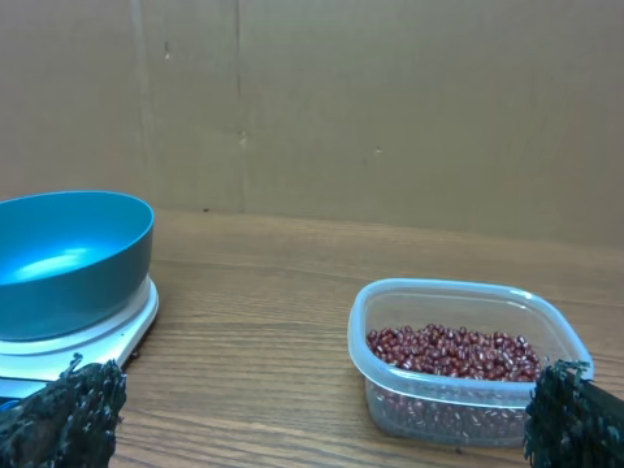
(1) Where, right or left, would the blue bowl at (33, 264) be in a left-right mirrored copy of the picture?
Solution: right
(2) Relative to the blue bowl at (33, 264), is the camera's pointing error a rightward one?
Solution: yes
